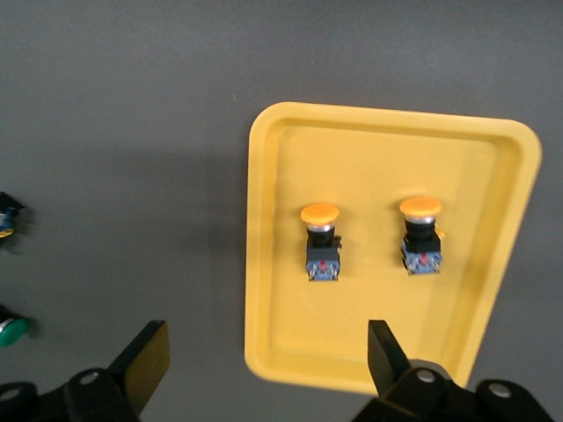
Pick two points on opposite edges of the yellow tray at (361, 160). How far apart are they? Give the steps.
Actual size ≈ 26.4 cm
Opposite edges: (247, 240), (507, 262)
Apparent size = √((507 − 247)² + (262 − 240)²) = 261 px
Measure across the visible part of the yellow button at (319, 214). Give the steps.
Actual size ≈ 3.7 cm
Opposite edges: (301, 214), (338, 214)
Apparent size = 338 − 301 = 37 px
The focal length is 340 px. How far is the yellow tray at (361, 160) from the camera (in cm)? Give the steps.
Depth = focal length × actual size ÷ apparent size = 340 × 26.4 ÷ 261 = 34.4 cm
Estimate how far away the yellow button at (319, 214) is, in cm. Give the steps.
Depth = focal length × actual size ÷ apparent size = 340 × 3.7 ÷ 37 = 34.0 cm
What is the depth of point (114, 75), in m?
0.348
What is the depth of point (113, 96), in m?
0.356
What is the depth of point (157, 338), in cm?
13.7
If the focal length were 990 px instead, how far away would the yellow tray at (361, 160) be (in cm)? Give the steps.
Depth = focal length × actual size ÷ apparent size = 990 × 26.4 ÷ 261 = 100.1 cm
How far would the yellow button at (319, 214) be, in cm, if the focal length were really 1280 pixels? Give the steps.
Depth = focal length × actual size ÷ apparent size = 1280 × 3.7 ÷ 37 = 128.0 cm
